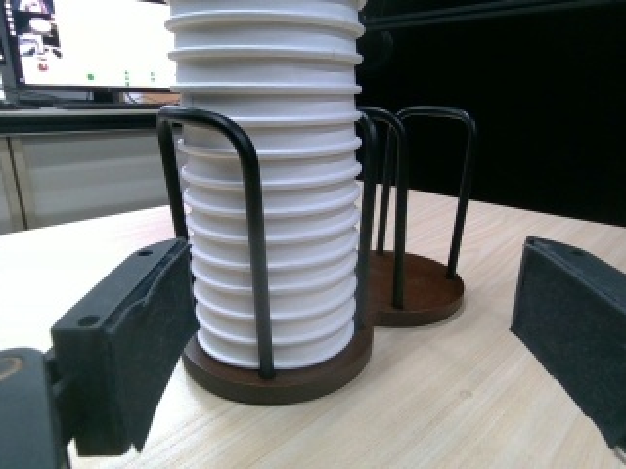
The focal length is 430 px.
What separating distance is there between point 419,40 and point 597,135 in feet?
1.893

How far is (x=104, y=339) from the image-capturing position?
0.206ft

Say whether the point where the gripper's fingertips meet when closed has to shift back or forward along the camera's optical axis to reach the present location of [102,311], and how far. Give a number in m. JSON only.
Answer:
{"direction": "back", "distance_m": 0.046}

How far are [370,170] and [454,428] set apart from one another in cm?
12.4

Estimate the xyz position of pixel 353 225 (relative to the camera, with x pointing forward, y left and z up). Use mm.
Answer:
(203, -19, 4)

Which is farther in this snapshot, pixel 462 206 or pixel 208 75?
pixel 462 206

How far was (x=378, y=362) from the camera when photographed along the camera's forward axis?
0.229 metres

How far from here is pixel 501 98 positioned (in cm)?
105.2

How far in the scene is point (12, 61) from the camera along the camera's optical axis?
143.1 cm

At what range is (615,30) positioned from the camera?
83.6 cm

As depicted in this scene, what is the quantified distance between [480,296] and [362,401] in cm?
14.8

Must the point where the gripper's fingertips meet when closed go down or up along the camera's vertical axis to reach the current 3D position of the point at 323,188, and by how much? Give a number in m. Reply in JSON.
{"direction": "up", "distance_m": 0.027}

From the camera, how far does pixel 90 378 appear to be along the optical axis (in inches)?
2.53

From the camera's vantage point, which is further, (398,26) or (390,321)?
(398,26)

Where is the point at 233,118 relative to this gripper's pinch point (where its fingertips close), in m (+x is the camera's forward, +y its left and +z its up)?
(0.052, 0.040, 0.053)

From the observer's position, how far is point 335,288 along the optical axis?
0.204 metres

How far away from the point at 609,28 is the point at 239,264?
1.000 m

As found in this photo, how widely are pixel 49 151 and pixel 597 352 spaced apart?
155.7 cm

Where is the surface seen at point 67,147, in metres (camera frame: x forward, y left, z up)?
(1.357, 0.792, 0.281)

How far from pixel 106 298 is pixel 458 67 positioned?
123.8 cm

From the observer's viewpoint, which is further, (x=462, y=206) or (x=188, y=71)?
(x=462, y=206)

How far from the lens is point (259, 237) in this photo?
167 mm

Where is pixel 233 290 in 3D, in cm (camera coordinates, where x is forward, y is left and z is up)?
(19.0, 3.6, -2.5)

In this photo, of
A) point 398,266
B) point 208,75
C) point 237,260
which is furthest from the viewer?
point 398,266

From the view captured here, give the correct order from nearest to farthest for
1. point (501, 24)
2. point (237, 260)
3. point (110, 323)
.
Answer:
1. point (110, 323)
2. point (237, 260)
3. point (501, 24)

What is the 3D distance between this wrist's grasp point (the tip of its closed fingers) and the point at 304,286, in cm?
7.9

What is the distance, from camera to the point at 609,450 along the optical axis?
0.173 m
